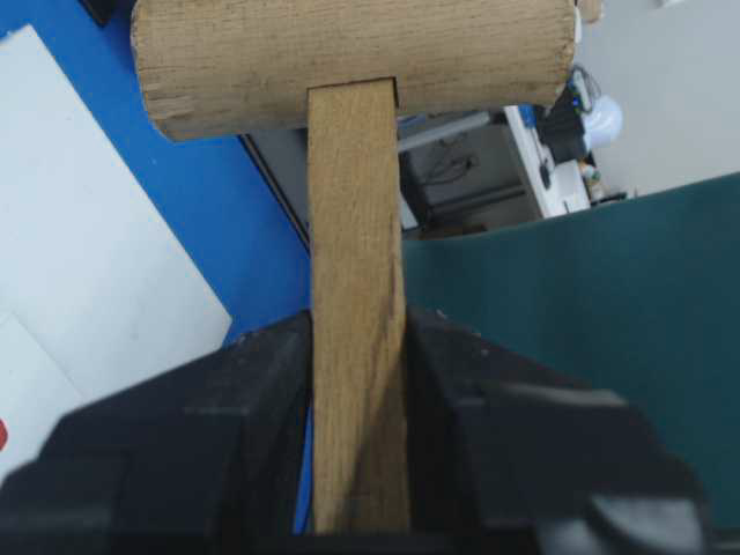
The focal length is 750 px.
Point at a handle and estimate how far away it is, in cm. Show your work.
Pixel: (356, 290)
Opposite edges: (313, 306), (405, 304)
Size in the image = sqrt((405 - 313)**2 + (306 - 304)**2) = 92 px
Actual size ~ 1.7 cm
Depth = focal length * actual size / size in the image = 750 * 1.7 / 92 = 13.9 cm
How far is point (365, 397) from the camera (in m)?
0.13
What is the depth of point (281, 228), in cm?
61.8
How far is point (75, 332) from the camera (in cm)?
37.7
